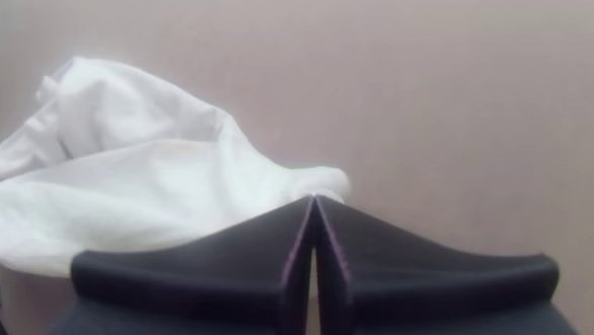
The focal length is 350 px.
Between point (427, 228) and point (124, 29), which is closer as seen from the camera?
point (427, 228)

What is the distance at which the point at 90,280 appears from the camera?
0.04 metres

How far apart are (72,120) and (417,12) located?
1.025ft

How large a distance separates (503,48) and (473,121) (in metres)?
0.06

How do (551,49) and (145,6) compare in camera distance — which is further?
(145,6)

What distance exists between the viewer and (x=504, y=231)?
0.688 feet

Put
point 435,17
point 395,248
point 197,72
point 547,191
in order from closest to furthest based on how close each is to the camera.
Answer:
1. point 395,248
2. point 547,191
3. point 435,17
4. point 197,72

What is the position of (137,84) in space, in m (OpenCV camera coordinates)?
(-0.146, -0.070, 0.287)

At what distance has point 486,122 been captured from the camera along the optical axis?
219 mm

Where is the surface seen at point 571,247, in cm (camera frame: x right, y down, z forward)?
(19.5, 6.7, 19.1)

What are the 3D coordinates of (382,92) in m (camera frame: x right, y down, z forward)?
(0.063, -0.054, 0.245)

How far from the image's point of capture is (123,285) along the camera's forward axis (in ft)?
0.13

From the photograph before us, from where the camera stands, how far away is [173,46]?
1.028 feet

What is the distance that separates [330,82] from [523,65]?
15.1 cm

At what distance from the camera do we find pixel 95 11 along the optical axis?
369 millimetres

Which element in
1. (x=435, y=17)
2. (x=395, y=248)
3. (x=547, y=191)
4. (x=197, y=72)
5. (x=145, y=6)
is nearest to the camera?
(x=395, y=248)

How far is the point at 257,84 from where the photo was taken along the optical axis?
27.8 centimetres

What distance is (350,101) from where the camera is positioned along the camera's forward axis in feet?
0.83

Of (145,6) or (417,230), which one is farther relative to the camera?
(145,6)

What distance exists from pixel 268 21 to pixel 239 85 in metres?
0.06

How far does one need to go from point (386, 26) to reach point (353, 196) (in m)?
0.13

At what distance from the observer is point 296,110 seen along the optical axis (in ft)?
0.87

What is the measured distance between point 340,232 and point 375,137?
185mm
